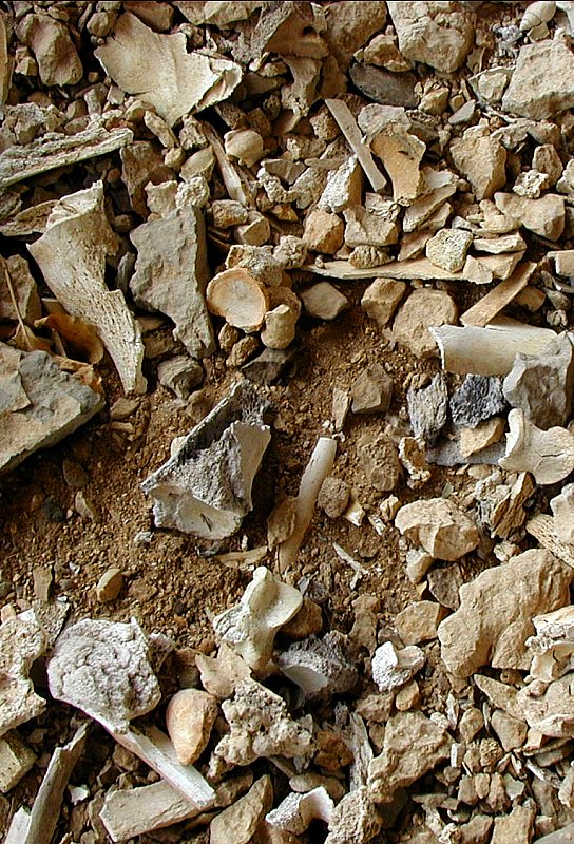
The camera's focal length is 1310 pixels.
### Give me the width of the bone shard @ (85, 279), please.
roughly 3.2 centimetres

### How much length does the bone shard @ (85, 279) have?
roughly 8.8 centimetres

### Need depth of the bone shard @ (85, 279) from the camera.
roughly 56.6 centimetres

